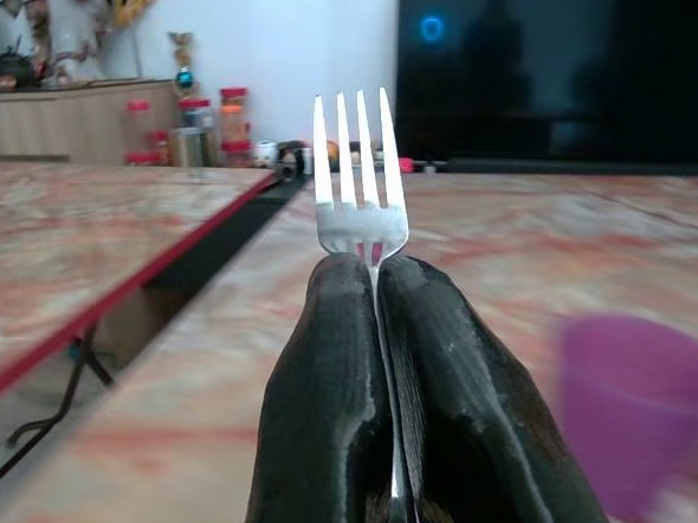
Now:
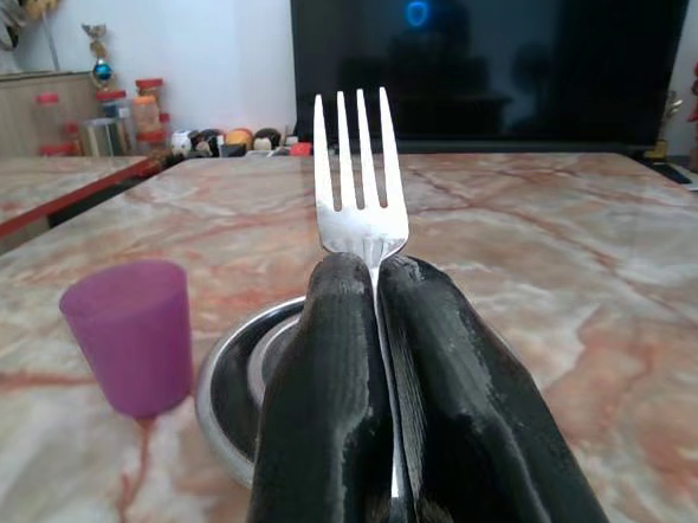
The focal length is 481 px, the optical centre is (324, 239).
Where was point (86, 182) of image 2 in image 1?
[232, 196]
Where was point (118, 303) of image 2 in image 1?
[627, 376]
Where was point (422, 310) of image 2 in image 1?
on the gripper
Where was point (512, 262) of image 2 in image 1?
out of view
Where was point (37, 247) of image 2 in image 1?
[251, 272]
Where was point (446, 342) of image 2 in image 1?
on the gripper
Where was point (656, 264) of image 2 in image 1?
out of view
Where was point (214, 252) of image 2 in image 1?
[475, 286]
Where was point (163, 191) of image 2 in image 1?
hidden
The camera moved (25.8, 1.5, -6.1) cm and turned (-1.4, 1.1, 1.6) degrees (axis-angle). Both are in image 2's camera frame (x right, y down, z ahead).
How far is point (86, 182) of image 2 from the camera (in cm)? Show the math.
In image 1: (232, 196)
Lens distortion: small
With the camera's turn undone = (232, 196) rotated by (1.4, -1.1, -1.6) degrees = (221, 187)
Shift in x = 221 - 86 = 135 px
Pixels from centre = 221 - 324 = -103 px
Depth = (focal length · move right - pixels from centre · move ahead) / shift = (481 · 25.8 - (-103) · (-6.1)) / 135 = (12409.8 - 628.3) / 135 = 11781.5 / 135 = 87.3 cm
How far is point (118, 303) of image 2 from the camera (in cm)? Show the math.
In image 1: (627, 376)
Lens distortion: small
With the camera's turn undone = (627, 376) rotated by (1.4, -1.1, -1.6) degrees = (616, 354)
Shift in x = 616 - 118 = 498 px
Pixels from centre = 616 - 324 = 292 px
Depth = (focal length · move right - pixels from centre · move ahead) / shift = (481 · 25.8 - 292 · (-6.1)) / 498 = (12409.8 - (-1781.2)) / 498 = 14191 / 498 = 28.5 cm
